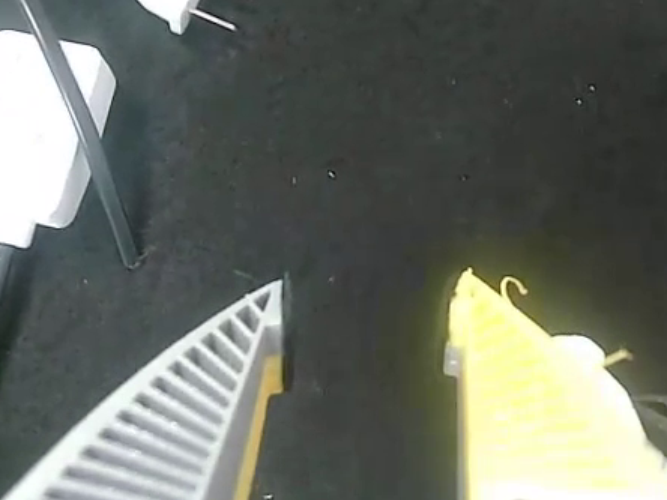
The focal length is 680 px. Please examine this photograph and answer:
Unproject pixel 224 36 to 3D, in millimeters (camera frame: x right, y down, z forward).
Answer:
(-33, -65, 207)

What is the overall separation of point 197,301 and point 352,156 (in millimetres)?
61

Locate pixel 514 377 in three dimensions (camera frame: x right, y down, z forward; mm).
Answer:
(25, 17, 93)

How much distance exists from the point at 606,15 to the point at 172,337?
170 mm

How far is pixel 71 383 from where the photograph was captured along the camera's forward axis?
0.612ft

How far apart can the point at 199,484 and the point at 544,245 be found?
147 mm

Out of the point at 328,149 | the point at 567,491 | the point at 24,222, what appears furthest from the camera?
the point at 328,149

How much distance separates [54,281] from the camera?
0.625 feet

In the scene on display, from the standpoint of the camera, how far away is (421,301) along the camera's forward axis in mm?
198

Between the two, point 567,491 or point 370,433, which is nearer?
point 567,491

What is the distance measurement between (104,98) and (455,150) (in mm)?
103

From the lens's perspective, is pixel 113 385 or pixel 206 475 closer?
pixel 206 475

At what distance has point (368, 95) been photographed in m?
0.207

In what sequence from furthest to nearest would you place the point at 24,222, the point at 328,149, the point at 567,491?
the point at 328,149 → the point at 24,222 → the point at 567,491

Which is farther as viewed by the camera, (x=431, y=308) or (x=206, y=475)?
(x=431, y=308)

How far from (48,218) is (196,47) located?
0.067m

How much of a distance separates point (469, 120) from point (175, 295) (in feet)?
0.335

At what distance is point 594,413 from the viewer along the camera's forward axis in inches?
3.32

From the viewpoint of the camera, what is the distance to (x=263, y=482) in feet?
0.613

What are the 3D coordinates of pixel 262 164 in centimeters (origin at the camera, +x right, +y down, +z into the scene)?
(-2.1, -2.5, 20.1)

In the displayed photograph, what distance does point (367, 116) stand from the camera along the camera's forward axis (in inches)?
8.12

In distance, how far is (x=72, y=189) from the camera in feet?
0.597

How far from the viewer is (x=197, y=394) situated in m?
0.097
